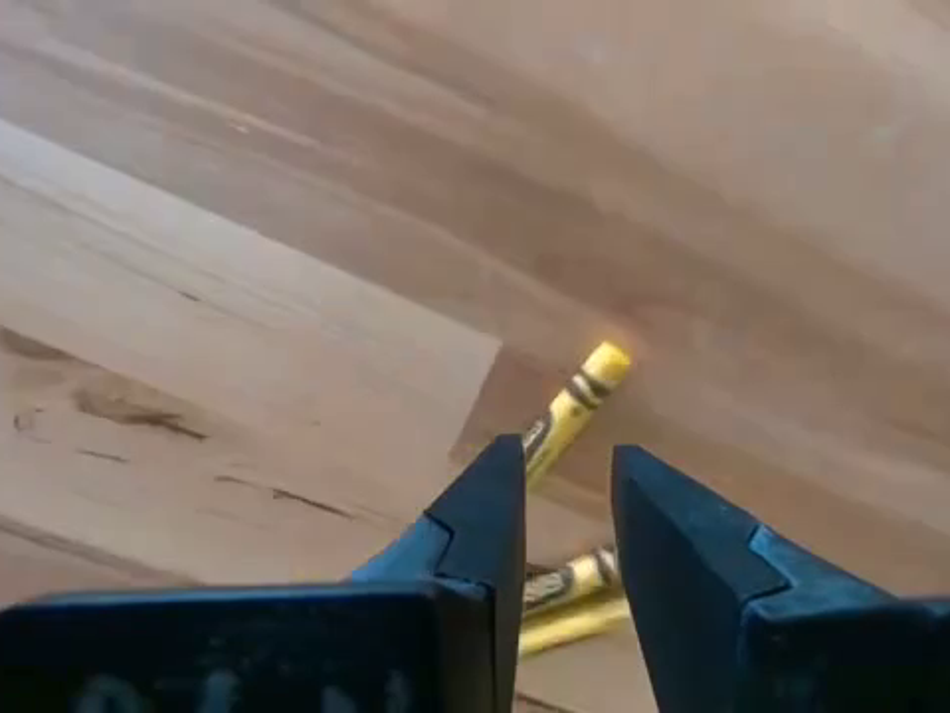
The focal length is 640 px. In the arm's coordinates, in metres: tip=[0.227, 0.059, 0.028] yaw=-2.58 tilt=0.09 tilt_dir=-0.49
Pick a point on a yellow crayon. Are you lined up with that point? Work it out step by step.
Yellow crayon: at (553, 432)
Where the gripper would land: (576, 387)
Error right in the image: about -0.005 m
Error up in the image: about -0.012 m
Image right, in the arm's axes = (cos(yaw), sin(yaw)) = (cos(-2.58), sin(-2.58)) = (-0.846, -0.533)
Image up, in the arm's axes = (-sin(yaw), cos(yaw)) = (0.533, -0.846)
Move = error right * image right + error up * image up = -0.005 * (-0.846, -0.533) + (-0.012) * (0.533, -0.846) = (-0.002, 0.013) m
Goal = tip + move = (0.227, 0.059) + (-0.002, 0.013) = (0.225, 0.072) m
Length of the move = sqrt((-0.002)^2 + 0.013^2) = 0.013 m
Lined up (within 0.02 m)? 0.013 < 0.02, so yes
